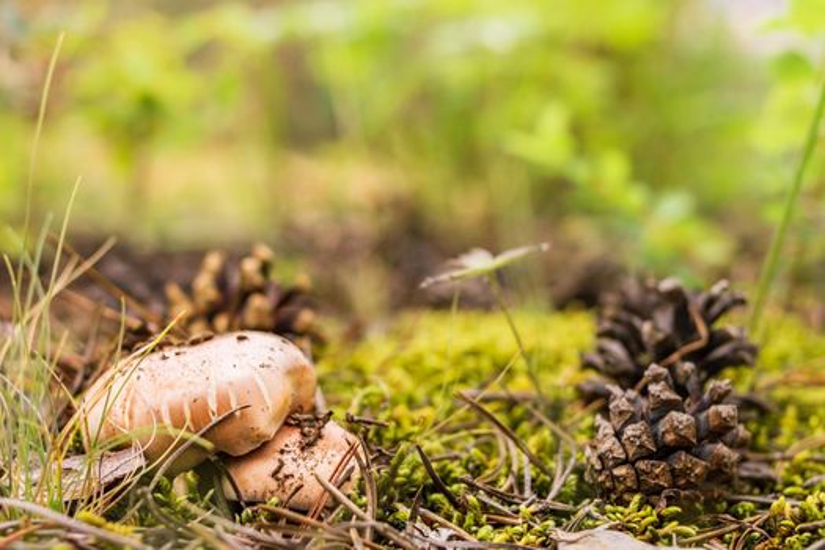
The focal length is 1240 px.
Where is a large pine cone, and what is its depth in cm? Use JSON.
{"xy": [667, 332], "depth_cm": 36.4}
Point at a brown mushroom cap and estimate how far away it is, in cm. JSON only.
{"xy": [203, 395], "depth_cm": 29.7}
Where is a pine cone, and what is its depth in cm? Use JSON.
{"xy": [239, 300], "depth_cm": 40.5}
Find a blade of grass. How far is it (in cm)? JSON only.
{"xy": [36, 145], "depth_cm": 30.0}
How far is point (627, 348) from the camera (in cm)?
37.4
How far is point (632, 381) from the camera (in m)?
0.361
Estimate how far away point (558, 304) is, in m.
0.548
